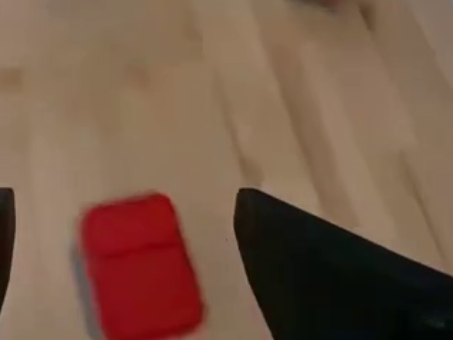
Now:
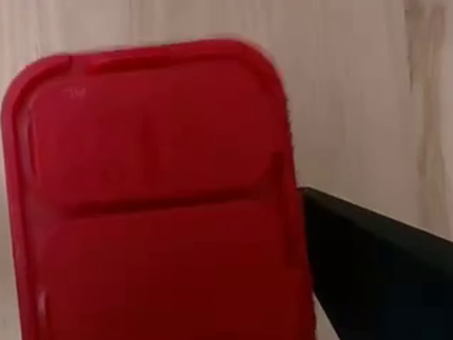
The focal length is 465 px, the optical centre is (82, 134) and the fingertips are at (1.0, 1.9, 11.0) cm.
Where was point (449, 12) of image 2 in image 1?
[260, 162]
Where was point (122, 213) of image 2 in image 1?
[126, 256]
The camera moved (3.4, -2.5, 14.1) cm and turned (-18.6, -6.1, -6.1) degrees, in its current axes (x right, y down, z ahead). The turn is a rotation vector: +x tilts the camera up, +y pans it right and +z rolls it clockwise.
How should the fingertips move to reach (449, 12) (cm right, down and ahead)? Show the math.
Same point in image 1: (260, 162)
Lens distortion: small
With the camera's turn undone = (260, 162) rotated by (18.6, 6.1, 6.1) degrees = (330, 29)
Disparity in x = 330 - 449 = -119 px
Pixels from centre = 330 - 82 = 248 px
Depth = (focal length * move right - pixels from centre * move ahead) / disparity = (465 * 3.4 - 248 * 14.1) / (-119) = (1581 - 3496.8) / (-119) = -1915.8 / (-119) = 16.1 cm
Right of the camera ~ 12.9 cm
Down from the camera ~ -4.3 cm
From the fingertips = (right, down, depth) - fingertips = (12.9, -4.3, 16.1) - (1.0, 1.9, 11.0) = (11.9, -6.2, 5.1) cm
Is that point where the fingertips would close? no
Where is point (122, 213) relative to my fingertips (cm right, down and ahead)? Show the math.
Same point in image 1: (126, 256)
Lens distortion: small
With the camera's turn undone = (126, 256) rotated by (18.6, 6.1, 6.1) degrees = (170, 110)
Disparity in y = 110 - 213 = -103 px
Pixels from centre = 110 - 134 = -24 px
Depth = (focal length * move down - pixels from centre * move ahead) / disparity = (465 * (-2.5) - (-24) * 14.1) / (-103) = (-1162.5 - (-338.4)) / (-103) = -824.1 / (-103) = 8.0 cm
Right of the camera = (x - centre x) * depth / focal length = (122 - 82) * 8.0 / 465 = 0.7 cm
Down from the camera = (y - centre y) * depth / focal length = (213 - 134) * 8.0 / 465 = 1.4 cm
From the fingertips = (right, down, depth) - fingertips = (0.7, 1.4, 8.0) - (1.0, 1.9, 11.0) = (-0.3, -0.5, -3.0) cm
Is that point where the fingertips would close? maybe
